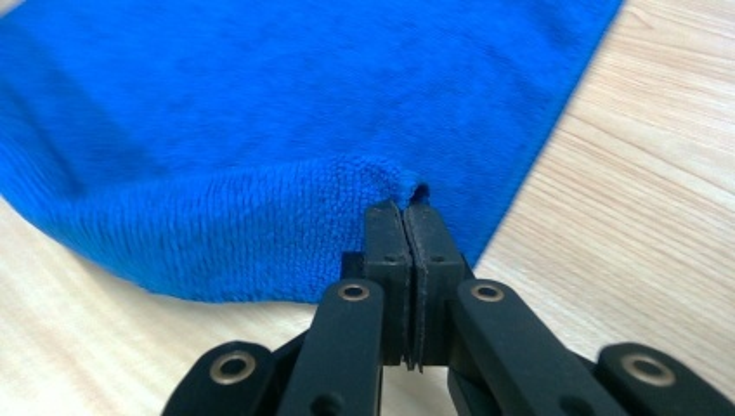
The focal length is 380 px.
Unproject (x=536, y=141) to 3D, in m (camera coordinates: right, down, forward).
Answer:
(0.063, -0.025, 0.140)

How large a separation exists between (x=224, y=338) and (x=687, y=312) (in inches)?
5.50

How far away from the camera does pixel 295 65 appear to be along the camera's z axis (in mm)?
173

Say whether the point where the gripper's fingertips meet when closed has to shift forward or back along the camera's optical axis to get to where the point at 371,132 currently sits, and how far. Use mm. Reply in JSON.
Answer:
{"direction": "forward", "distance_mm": 38}

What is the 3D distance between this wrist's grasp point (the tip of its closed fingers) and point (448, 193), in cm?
3.1

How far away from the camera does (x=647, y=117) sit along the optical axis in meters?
0.141

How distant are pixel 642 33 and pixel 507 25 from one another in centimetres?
5.7

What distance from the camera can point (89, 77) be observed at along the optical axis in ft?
0.608

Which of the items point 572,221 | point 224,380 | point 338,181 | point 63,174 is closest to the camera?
point 224,380

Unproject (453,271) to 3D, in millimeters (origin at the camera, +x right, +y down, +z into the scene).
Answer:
(17, 13, 76)

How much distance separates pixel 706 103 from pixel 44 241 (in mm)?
259

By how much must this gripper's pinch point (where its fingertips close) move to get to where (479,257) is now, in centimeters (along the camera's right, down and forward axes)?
(2.8, 1.0, 1.0)

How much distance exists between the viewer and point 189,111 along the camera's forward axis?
0.166 m

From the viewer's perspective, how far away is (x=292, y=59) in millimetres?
175

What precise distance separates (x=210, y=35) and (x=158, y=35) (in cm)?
3.0

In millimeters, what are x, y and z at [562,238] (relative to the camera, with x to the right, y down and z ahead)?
(64, 10, 123)

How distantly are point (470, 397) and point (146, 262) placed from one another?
108 millimetres

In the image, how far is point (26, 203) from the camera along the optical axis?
0.114 metres

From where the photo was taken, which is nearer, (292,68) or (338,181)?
(338,181)

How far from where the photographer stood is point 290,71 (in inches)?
6.76

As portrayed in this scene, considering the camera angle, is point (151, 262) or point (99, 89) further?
point (99, 89)

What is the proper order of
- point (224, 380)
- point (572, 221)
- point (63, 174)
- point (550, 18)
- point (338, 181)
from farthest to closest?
1. point (550, 18)
2. point (63, 174)
3. point (572, 221)
4. point (338, 181)
5. point (224, 380)

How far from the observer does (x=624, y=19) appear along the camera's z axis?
0.546ft

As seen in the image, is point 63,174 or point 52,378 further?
point 63,174

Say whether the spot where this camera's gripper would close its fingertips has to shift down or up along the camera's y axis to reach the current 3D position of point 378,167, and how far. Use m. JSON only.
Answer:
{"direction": "up", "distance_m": 0.018}

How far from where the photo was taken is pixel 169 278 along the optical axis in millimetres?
124

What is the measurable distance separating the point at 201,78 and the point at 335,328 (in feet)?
0.516
